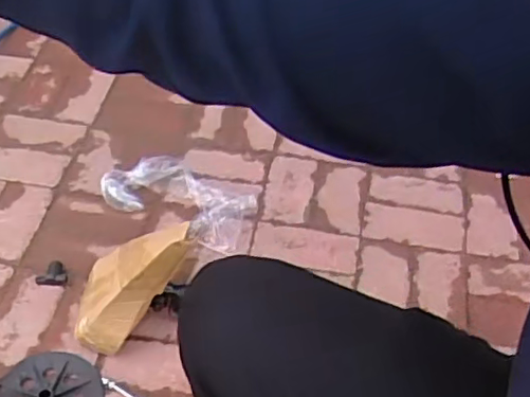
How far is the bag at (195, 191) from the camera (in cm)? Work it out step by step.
Edge pixels: (105, 172), (245, 234)
Real span ≈ 28.9 cm
Span in the image = sqrt((245 - 105)^2 + (234 - 172)^2) = 153 px
Focal length ≈ 650 px
Depth = focal length * real span / span in the image = 650 * 28.9 / 153 = 122.8 cm
